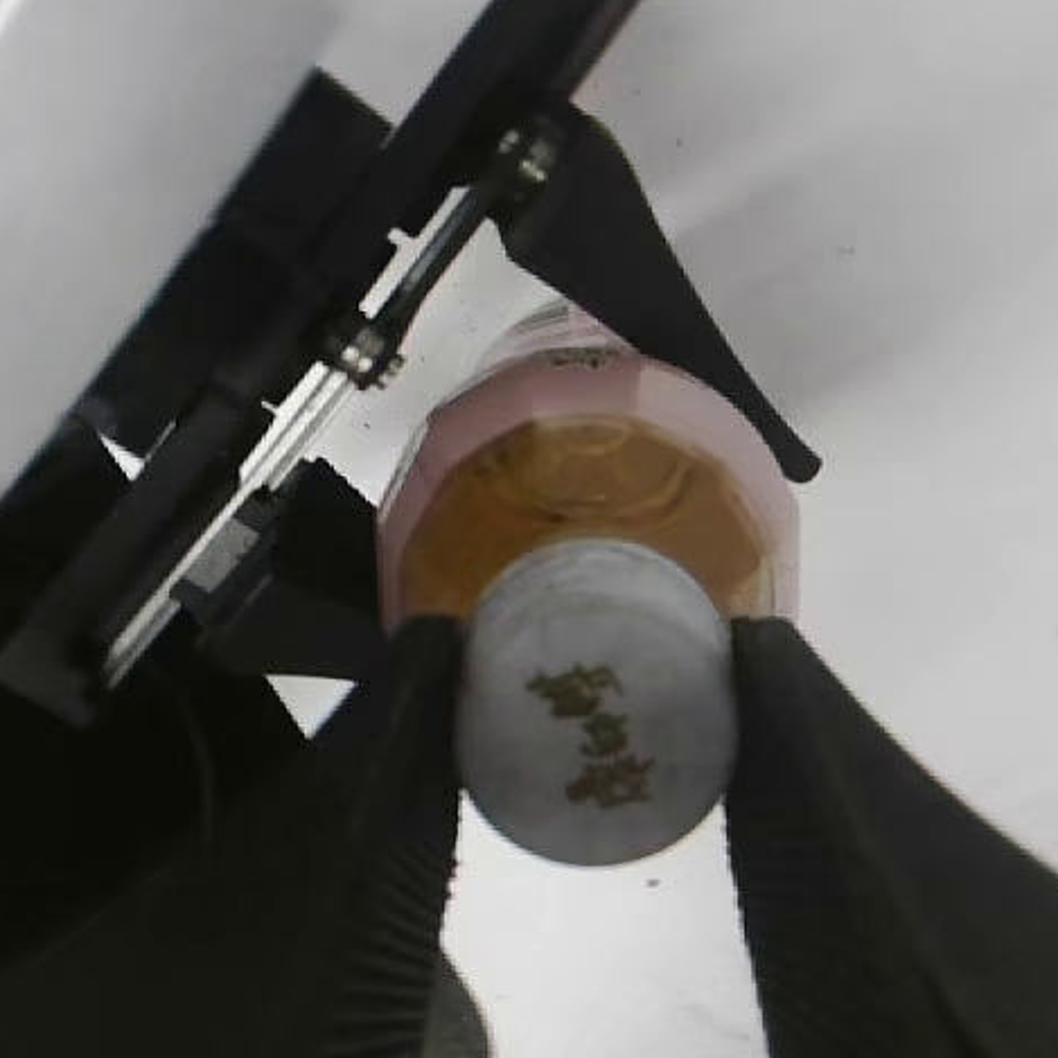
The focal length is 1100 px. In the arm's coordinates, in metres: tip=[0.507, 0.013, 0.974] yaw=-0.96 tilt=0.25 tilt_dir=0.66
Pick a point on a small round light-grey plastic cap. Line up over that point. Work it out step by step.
Small round light-grey plastic cap: at (594, 734)
Going straight down, the gripper lands at: (599, 706)
Gap right in the picture ≈ -0.001 m
Gap up in the picture ≈ 0.002 m
Picture right, in the arm's axes = (cos(yaw), sin(yaw)) = (cos(-0.96), sin(-0.96)) = (0.574, -0.819)
Picture up, in the arm's axes = (-sin(yaw), cos(yaw)) = (0.819, 0.574)
Move = gap right × picture right + gap up × picture up = -0.001 × (0.574, -0.819) + 0.002 × (0.819, 0.574) = (0.001, 0.002) m
New position = tip + move = (0.507, 0.013) + (0.001, 0.002) = (0.508, 0.015) m
Distance to move = √(0.001² + 0.002²) = 0.002 m
Lined up before moving (within 0.02 m)? 0.002 < 0.02, so yes
